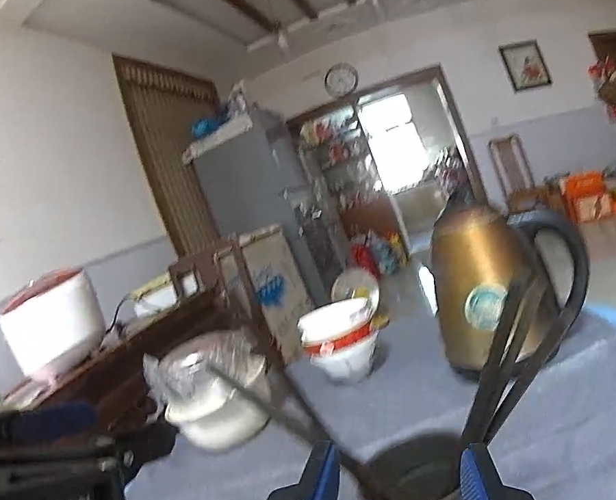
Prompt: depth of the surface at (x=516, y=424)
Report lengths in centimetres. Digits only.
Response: 37

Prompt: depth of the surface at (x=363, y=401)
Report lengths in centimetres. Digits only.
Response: 56

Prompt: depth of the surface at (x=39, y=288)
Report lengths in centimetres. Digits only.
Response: 72

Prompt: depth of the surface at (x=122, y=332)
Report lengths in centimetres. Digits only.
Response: 101

